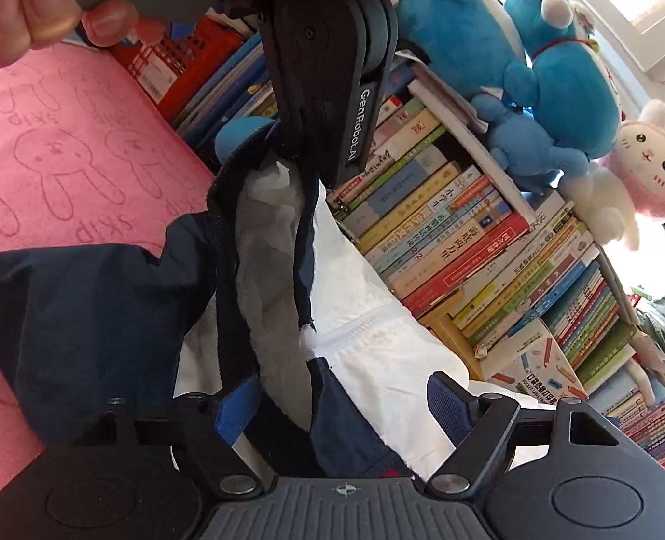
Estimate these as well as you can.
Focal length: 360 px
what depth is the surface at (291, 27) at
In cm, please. 10.3 cm
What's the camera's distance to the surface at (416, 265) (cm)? 40.7 cm
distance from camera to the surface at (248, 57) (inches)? 13.9 in
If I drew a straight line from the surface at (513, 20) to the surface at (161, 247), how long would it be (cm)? 45.9 cm
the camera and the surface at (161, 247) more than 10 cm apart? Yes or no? yes
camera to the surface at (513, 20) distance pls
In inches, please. 12.7 in
